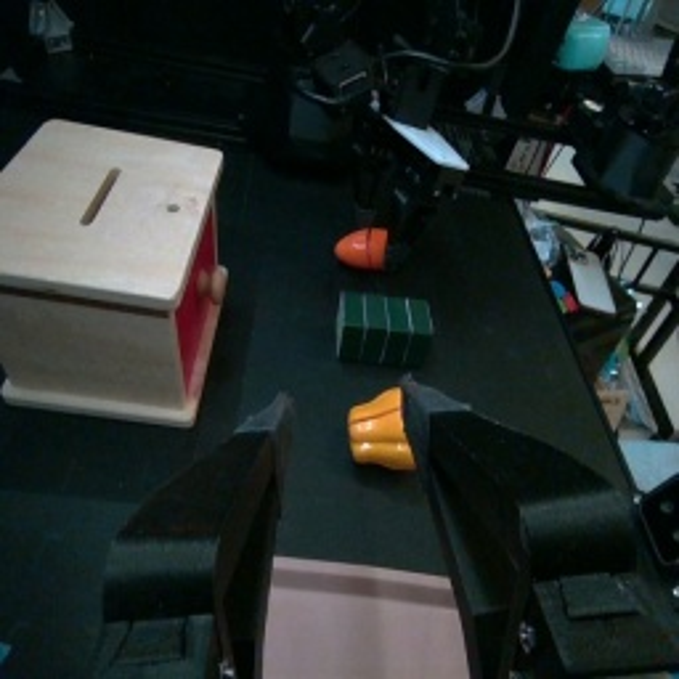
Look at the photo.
Tell me how far it is between the point at (128, 250) and the yellow-orange pepper at (385, 431). Answer in a sentence.
Answer:
Taking depth into account, the point at (128, 250) and the yellow-orange pepper at (385, 431) are 7.9 inches apart.
what's the real distance the point at (619, 401) to the point at (545, 372)
Answer in a sentence.
Answer:
Measured in 3D, the distance from the point at (619, 401) to the point at (545, 372) is 40.9 inches.
Check: the point at (385, 582) nearer than 7.8 inches to camera?
Answer:
No.
how much further back is the point at (545, 372) compared to the point at (88, 157)
Answer in a sentence.
Answer:
From the camera, the point at (545, 372) is more distant than the point at (88, 157) by 4.1 inches.
How far away does the yellow-orange pepper at (385, 431) sit from the point where this was shot? Answer in a sentence.
Answer:
Measured from the camera, the yellow-orange pepper at (385, 431) is 12.2 inches away.
What's the z-distance of the point at (632, 359) from the camera? Answer in a sentence.
Answer:
The z-distance from the camera to the point at (632, 359) is 59.2 inches.
Depth reading at the point at (619, 401)? Use a full sentence.
Answer:
The distance between the camera and the point at (619, 401) comes out to 48.8 inches.
